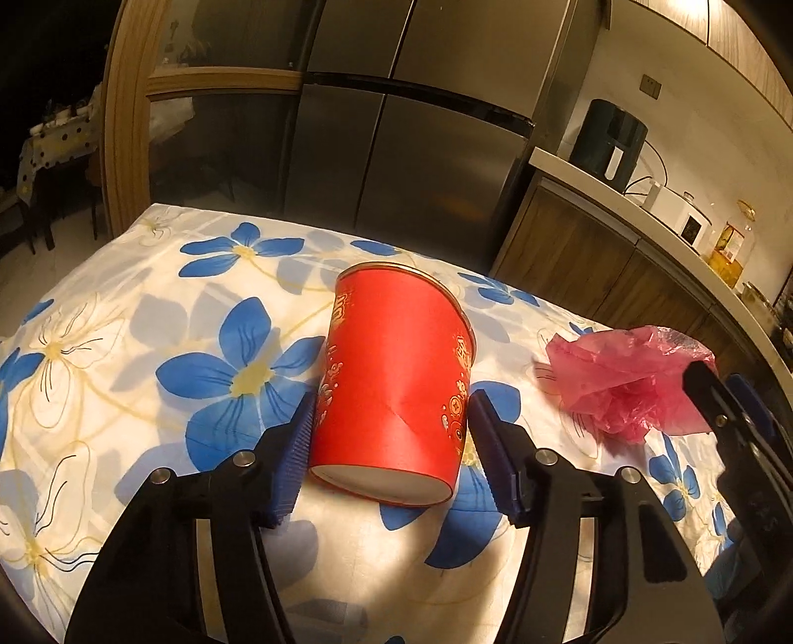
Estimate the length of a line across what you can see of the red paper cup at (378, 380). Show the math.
True span ~ 5.3 cm
Edge pixels: (324, 372), (467, 395)
Span in the image = sqrt((467 - 324)**2 + (395 - 372)**2) = 145 px
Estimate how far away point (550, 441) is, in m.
0.153
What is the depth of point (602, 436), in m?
0.164
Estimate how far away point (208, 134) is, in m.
0.663
